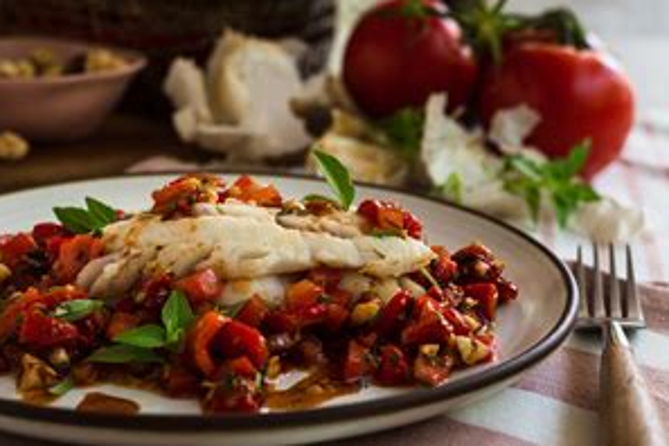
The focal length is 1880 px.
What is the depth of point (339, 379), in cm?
62.2
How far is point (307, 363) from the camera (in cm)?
63.1
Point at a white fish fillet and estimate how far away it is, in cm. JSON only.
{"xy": [246, 248], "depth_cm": 63.7}
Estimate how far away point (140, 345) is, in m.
0.608
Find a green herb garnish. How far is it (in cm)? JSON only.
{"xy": [152, 336], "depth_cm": 61.0}
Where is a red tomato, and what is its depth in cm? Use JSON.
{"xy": [564, 100], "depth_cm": 91.0}
